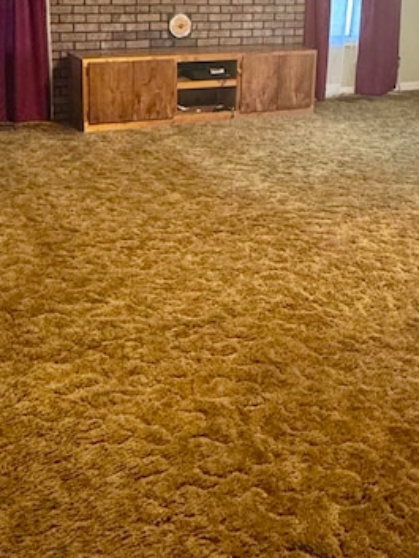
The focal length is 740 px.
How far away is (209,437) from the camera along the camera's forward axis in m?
2.28

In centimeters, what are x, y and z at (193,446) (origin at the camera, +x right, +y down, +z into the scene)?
(-4, 46, 224)

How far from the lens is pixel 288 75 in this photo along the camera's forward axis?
20.0ft

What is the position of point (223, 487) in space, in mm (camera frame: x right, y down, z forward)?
(41, 534, 2094)

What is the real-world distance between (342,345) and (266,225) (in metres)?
1.18

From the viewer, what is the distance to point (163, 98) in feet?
18.7

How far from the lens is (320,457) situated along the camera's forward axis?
7.21ft

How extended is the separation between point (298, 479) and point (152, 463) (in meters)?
0.40

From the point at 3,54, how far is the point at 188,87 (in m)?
1.44

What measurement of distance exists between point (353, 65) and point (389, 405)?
526 cm

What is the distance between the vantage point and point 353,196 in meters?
4.24

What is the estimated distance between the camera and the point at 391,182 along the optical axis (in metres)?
4.48

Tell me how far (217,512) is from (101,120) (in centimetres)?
404

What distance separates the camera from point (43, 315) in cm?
290

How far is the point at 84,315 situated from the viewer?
2912 millimetres

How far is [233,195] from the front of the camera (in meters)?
4.23

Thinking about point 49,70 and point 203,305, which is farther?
point 49,70

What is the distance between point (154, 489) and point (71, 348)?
0.76 meters

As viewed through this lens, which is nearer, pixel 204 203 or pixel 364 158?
pixel 204 203

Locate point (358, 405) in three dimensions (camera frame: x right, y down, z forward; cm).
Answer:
(47, 38, 242)

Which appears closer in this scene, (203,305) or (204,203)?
(203,305)

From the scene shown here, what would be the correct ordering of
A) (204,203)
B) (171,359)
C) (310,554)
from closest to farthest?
(310,554), (171,359), (204,203)

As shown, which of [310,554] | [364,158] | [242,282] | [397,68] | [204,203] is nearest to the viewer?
[310,554]
